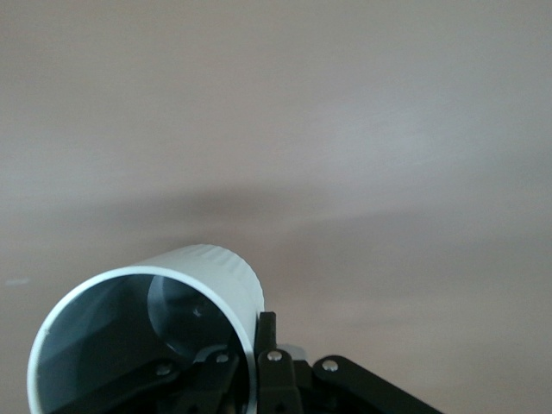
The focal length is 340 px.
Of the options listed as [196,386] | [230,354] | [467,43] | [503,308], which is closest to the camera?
[196,386]

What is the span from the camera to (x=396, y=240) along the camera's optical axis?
31.4 centimetres

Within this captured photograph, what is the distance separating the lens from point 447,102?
0.30 metres

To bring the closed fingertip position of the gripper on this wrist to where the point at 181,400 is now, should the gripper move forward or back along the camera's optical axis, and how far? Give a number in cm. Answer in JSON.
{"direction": "back", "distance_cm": 7.5}

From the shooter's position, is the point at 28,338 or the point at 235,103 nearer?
the point at 235,103

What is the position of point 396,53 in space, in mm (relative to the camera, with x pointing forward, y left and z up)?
(294, -105, 138)

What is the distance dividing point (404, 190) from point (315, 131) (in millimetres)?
99

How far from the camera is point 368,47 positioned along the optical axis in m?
0.29

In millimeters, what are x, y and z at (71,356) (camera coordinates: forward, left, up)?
(148, 92, -66)

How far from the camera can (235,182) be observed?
1.038 feet

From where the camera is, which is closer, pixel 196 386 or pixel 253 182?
pixel 196 386

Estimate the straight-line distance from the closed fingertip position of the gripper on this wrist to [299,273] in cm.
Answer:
16.3

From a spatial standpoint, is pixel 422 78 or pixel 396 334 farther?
pixel 396 334

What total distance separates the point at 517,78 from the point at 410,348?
0.27 m

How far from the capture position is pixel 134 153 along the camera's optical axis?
0.32 m

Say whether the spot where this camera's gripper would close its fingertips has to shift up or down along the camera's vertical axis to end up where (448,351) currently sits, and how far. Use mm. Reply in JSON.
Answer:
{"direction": "down", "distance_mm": 80}

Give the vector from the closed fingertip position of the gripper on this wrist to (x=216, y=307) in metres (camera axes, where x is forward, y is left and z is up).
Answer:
(0.059, 0.031, -0.007)

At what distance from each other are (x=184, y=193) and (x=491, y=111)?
11.43 inches

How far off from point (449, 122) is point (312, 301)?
0.686 ft

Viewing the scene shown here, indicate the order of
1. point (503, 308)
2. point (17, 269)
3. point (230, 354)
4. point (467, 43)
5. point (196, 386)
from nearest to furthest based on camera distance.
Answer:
1. point (196, 386)
2. point (230, 354)
3. point (467, 43)
4. point (503, 308)
5. point (17, 269)

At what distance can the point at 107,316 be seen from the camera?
0.17 metres

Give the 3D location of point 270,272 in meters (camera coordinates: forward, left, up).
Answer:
(0.325, 0.008, -0.063)

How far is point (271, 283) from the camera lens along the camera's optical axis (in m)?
0.33

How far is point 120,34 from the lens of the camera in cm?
30.6

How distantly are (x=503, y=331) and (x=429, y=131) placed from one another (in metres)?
0.20

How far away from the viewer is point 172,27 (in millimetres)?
302

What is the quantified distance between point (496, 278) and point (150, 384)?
32.4 centimetres
